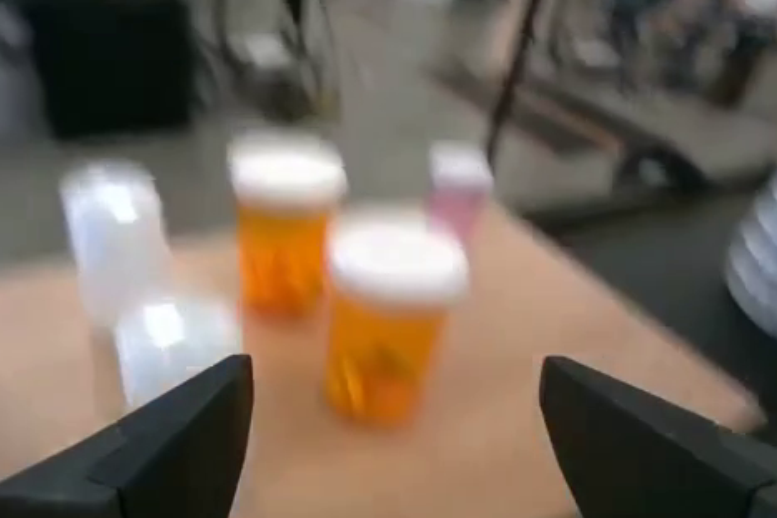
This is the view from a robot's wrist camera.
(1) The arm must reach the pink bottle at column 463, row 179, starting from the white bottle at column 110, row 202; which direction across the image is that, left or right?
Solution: right
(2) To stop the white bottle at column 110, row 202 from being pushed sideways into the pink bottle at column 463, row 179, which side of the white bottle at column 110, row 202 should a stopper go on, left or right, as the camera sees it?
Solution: right
